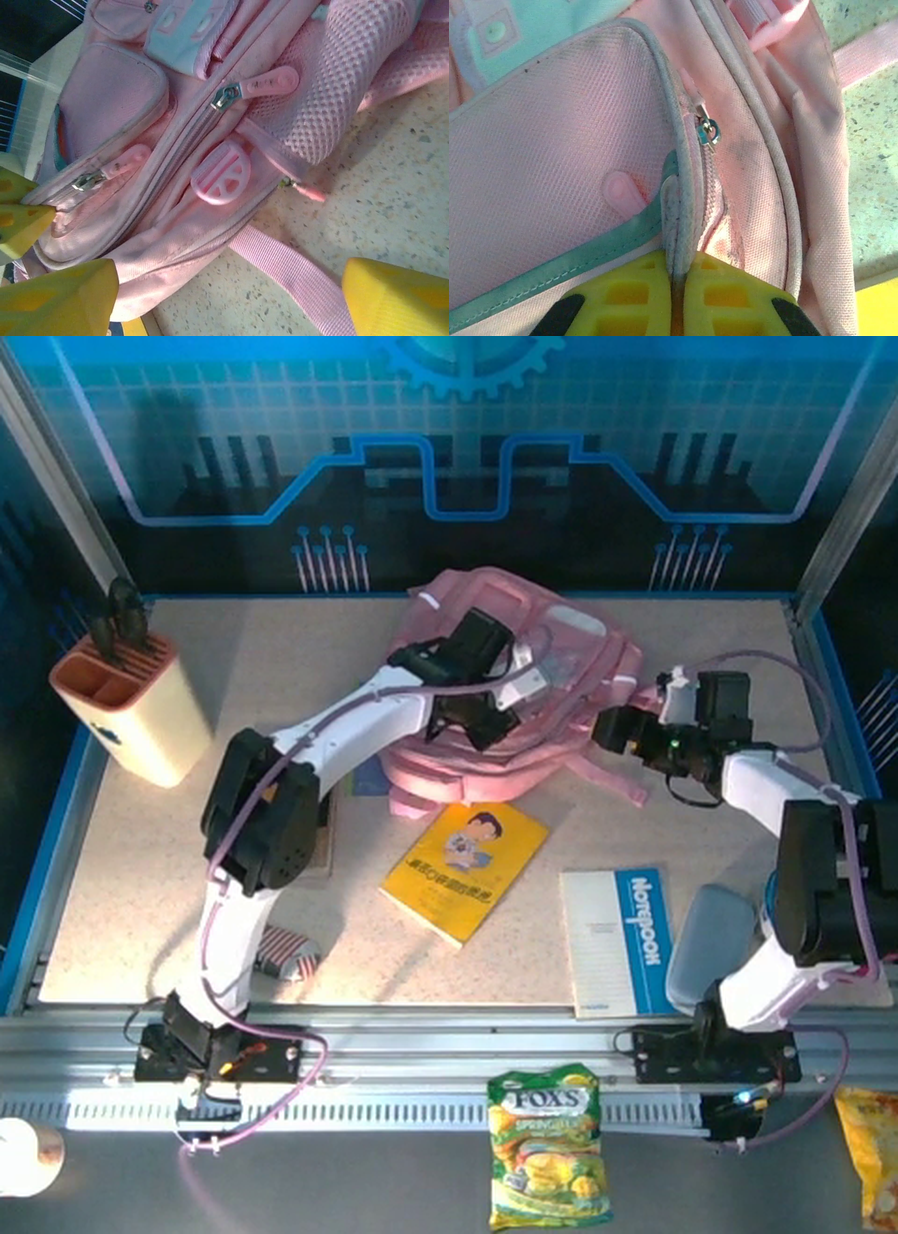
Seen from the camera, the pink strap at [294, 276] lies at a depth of 16.7 centimeters.
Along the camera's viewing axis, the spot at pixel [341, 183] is 16.3 centimeters out.
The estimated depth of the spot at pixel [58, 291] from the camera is 6.8 centimeters.
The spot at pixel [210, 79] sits 14.6 centimeters from the camera.
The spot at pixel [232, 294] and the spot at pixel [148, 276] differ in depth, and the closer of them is the spot at pixel [148, 276].
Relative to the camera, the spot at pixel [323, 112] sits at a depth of 12.3 centimeters.
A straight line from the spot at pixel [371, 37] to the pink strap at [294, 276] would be 13.3 centimeters long.
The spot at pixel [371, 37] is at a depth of 11.3 centimeters.
